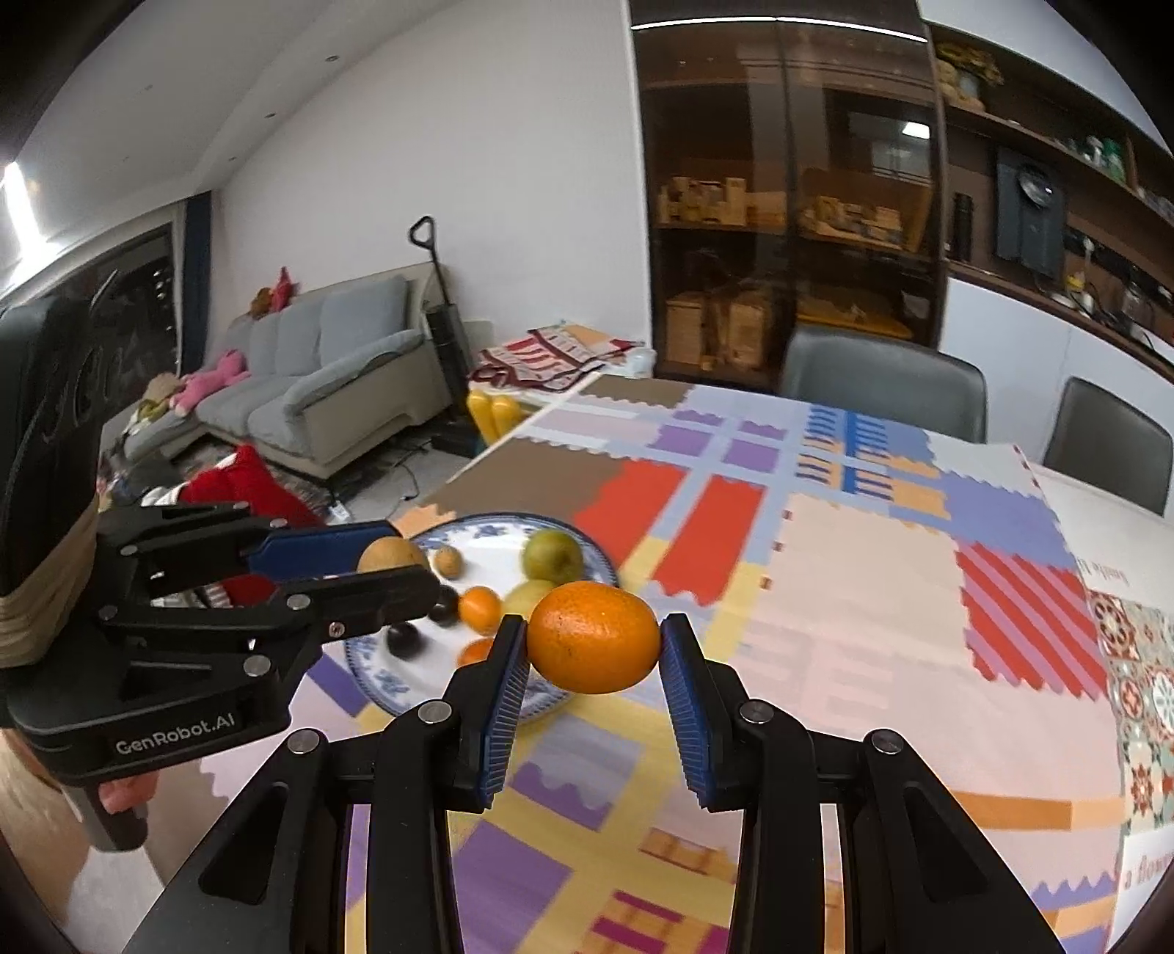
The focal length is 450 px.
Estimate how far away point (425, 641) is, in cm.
31.3
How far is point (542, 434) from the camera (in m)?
0.58
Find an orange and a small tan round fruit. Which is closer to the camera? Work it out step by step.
Orange: pixel (593, 637), depth ~ 10.3 cm
Small tan round fruit: pixel (389, 551), depth ~ 14.9 cm
Comparison: 10.3 < 14.9
Closer: orange
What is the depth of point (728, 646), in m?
0.30
